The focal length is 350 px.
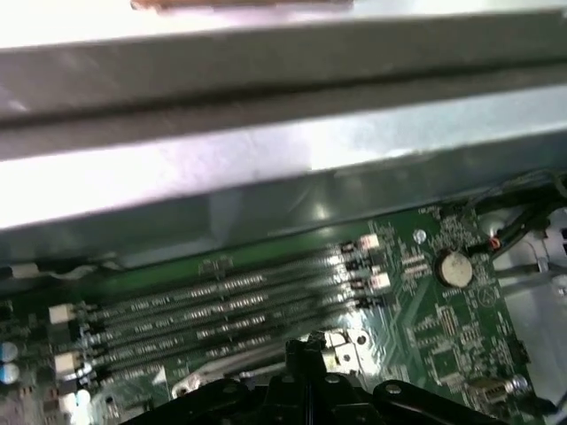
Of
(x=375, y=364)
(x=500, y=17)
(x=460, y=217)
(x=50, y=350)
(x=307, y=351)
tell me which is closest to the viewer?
(x=500, y=17)

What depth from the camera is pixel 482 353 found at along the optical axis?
0.202 m

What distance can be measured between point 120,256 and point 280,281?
0.263 feet

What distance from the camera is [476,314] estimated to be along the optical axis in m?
0.206

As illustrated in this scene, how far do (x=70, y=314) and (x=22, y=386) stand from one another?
42 mm

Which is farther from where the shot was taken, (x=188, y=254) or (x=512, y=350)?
(x=512, y=350)

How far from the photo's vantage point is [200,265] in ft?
0.596

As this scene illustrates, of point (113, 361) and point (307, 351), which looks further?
point (113, 361)

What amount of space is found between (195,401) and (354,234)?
12.9 centimetres

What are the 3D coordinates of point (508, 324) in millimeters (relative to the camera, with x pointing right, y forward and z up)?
(137, 209, -65)

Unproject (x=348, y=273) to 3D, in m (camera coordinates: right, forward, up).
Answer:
(0.036, 0.192, -0.030)

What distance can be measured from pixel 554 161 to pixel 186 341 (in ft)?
0.653

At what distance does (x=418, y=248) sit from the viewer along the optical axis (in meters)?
0.208

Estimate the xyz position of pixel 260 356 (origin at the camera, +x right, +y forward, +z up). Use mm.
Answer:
(-11, 176, -70)

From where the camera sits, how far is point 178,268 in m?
0.179

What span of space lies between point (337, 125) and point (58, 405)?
7.30 inches

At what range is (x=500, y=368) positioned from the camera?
20.2 centimetres

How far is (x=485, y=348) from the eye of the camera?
8.00 inches

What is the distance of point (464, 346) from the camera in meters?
0.201

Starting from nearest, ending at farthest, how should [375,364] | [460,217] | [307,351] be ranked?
[307,351] → [375,364] → [460,217]

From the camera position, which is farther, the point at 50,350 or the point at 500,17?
the point at 50,350

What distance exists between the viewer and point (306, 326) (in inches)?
7.26

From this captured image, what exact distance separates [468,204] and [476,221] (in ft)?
0.043
